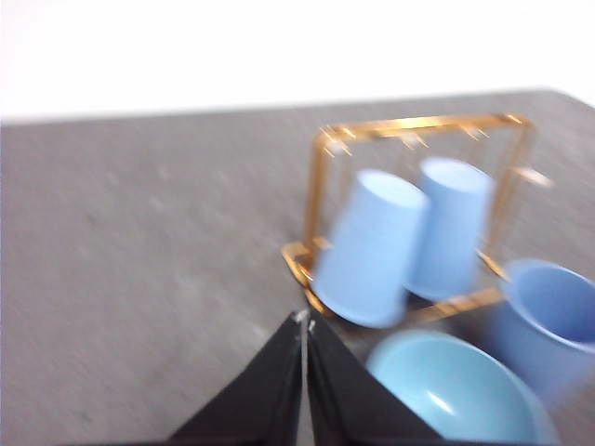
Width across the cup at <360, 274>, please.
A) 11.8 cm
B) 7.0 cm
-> B) 7.0 cm
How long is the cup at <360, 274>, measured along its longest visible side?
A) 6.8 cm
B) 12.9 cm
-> B) 12.9 cm
